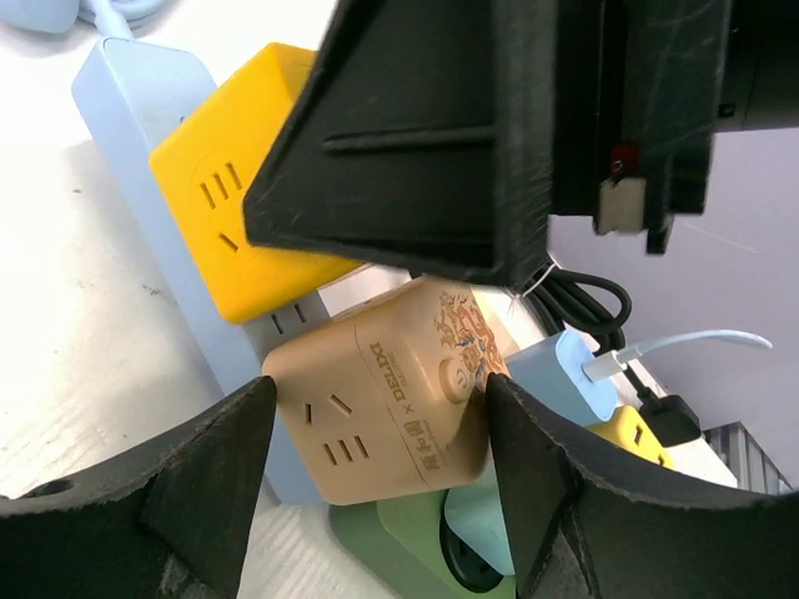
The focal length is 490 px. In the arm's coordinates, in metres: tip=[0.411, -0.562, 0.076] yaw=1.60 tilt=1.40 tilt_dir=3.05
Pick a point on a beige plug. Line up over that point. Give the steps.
Beige plug: pixel (381, 399)
Where the gripper would land: (380, 383)
Error right in the image: about -0.007 m
Error up in the image: about -0.010 m
Image right, in the arm's axes = (cos(yaw), sin(yaw)) = (cos(1.60), sin(1.60)) = (-0.029, 1.000)
Image up, in the arm's axes = (-sin(yaw), cos(yaw)) = (-1.000, -0.029)
Move = error right * image right + error up * image up = -0.007 * (-0.029, 1.000) + (-0.010) * (-1.000, -0.029) = (0.010, -0.007) m
Goal = tip + move = (0.411, -0.562) + (0.010, -0.007) = (0.421, -0.569) m
Distance to move = sqrt(0.010^2 + (-0.007)^2) = 0.012 m
Already lined up (within 0.02 m)? 0.012 < 0.02, so yes
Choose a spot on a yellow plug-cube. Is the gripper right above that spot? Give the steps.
Yellow plug-cube: pixel (206, 165)
Where the gripper would land: (380, 383)
Error right in the image: about -0.064 m
Error up in the image: about 0.045 m
Image right, in the arm's axes = (cos(yaw), sin(yaw)) = (cos(1.60), sin(1.60)) = (-0.029, 1.000)
Image up, in the arm's axes = (-sin(yaw), cos(yaw)) = (-1.000, -0.029)
Move = error right * image right + error up * image up = -0.064 * (-0.029, 1.000) + 0.045 * (-1.000, -0.029) = (-0.043, -0.065) m
Goal = tip + move = (0.411, -0.562) + (-0.043, -0.065) = (0.368, -0.627) m
Distance to move = sqrt((-0.043)^2 + (-0.065)^2) = 0.078 m
Lined up (within 0.02 m)? 0.078 >= 0.02, so no
